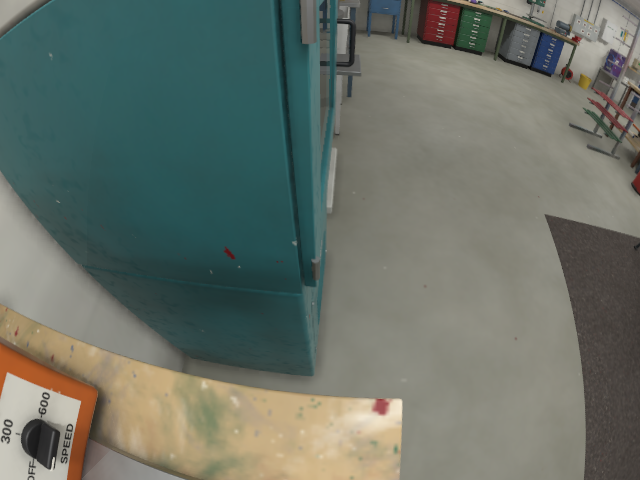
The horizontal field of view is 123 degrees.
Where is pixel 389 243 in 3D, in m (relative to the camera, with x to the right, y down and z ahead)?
(0.350, 0.018, 1.471)

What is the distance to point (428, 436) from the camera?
913 millimetres

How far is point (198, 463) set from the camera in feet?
0.714

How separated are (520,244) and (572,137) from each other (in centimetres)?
219.8

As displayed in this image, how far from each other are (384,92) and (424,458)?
2800 millimetres

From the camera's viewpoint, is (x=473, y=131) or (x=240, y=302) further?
(x=473, y=131)

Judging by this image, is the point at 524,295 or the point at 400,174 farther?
the point at 400,174

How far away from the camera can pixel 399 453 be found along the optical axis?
0.747 feet

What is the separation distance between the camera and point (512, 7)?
3.298 metres

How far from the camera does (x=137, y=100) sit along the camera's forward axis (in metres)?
0.219

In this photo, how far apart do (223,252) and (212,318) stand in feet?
1.006

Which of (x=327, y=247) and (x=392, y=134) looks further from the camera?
(x=392, y=134)

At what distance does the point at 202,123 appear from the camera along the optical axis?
9.49 inches

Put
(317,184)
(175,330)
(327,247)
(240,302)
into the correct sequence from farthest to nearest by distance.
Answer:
(327,247), (175,330), (240,302), (317,184)

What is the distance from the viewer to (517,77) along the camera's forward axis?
3.315 meters

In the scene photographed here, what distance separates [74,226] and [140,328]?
21.10 inches

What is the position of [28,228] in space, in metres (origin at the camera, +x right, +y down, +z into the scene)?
(-0.584, -0.023, 0.391)

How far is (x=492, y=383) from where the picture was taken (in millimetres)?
1017

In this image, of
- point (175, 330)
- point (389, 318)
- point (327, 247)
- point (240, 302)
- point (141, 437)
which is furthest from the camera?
point (327, 247)

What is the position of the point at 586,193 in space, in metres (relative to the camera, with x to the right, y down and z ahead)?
(2.233, -0.390, 1.761)

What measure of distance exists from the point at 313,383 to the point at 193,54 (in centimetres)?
112.7

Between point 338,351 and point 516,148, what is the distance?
221.2 centimetres

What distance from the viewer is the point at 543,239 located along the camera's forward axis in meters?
1.477
